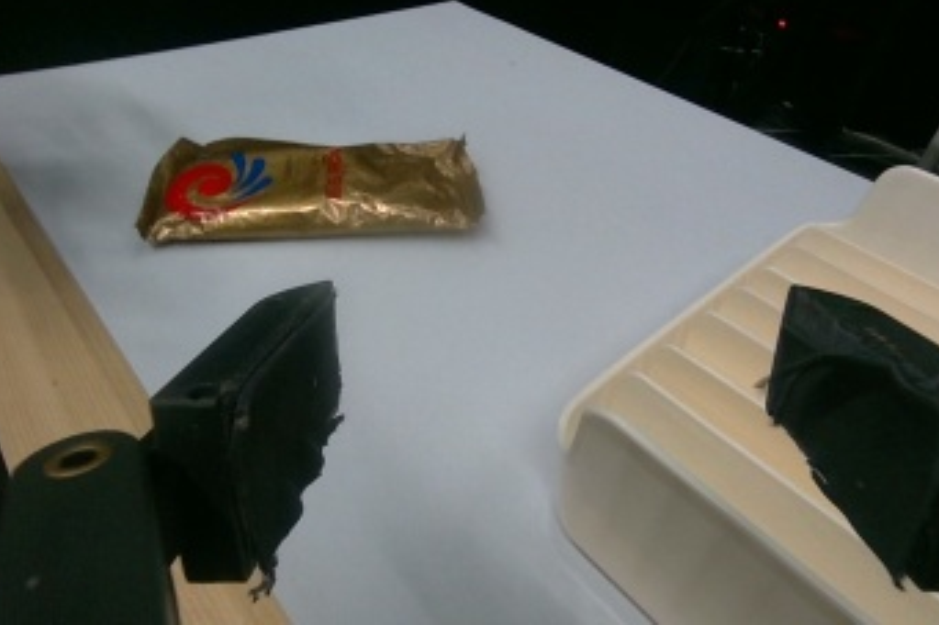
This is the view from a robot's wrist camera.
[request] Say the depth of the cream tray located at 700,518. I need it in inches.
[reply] Relative to the camera, the cream tray located at 700,518 sits at a depth of 6.0 in.
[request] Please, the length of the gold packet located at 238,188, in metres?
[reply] The longest visible dimension of the gold packet located at 238,188 is 0.195 m.
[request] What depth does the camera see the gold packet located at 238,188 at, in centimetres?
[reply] The gold packet located at 238,188 lies at roughly 34.7 cm from the camera.
